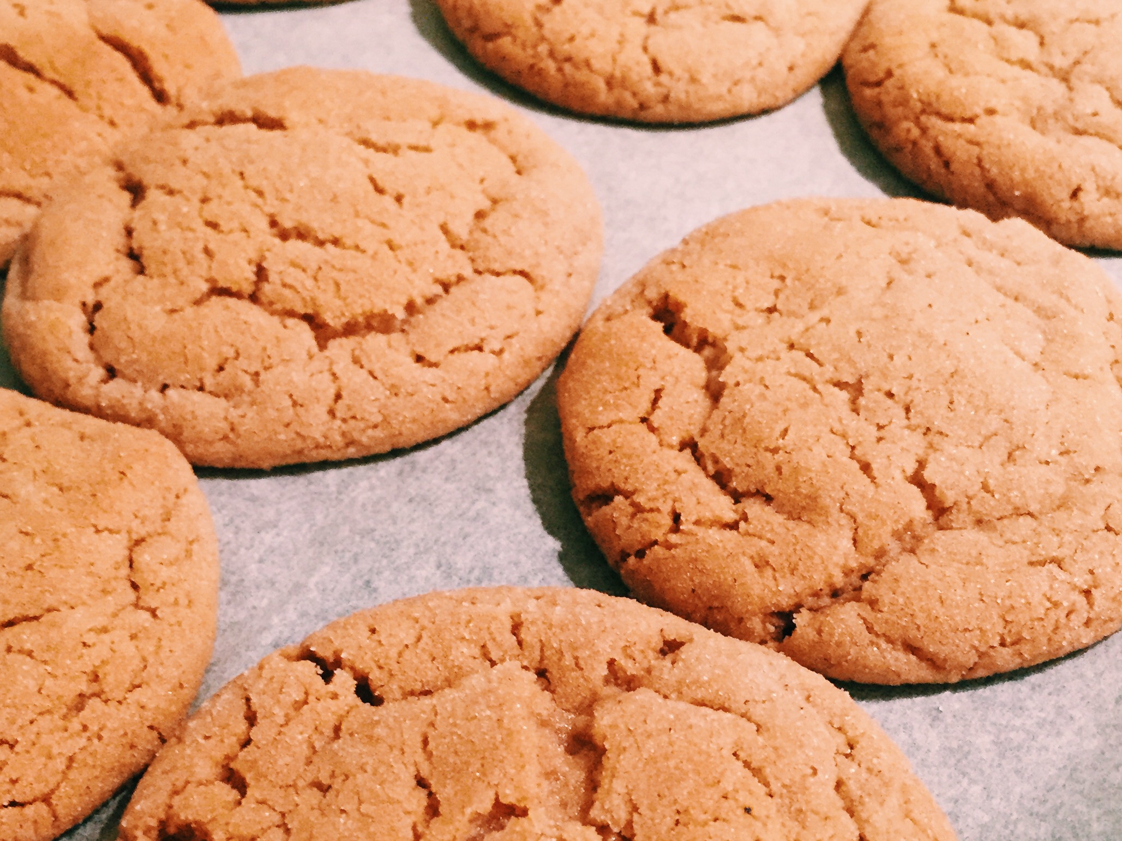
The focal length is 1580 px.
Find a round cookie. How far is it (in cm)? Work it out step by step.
Position in the image: (306, 267)
Endpoints: (2, 320), (595, 224)
Apparent size = sqrt((595 - 2)**2 + (320 - 224)**2) = 601 px
Real size ~ 7.2 cm
Depth = focal length * real size / apparent size = 1580 * 7.2 / 601 = 18.9 cm
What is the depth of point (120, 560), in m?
0.168
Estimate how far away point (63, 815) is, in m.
0.157
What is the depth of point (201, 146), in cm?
19.7
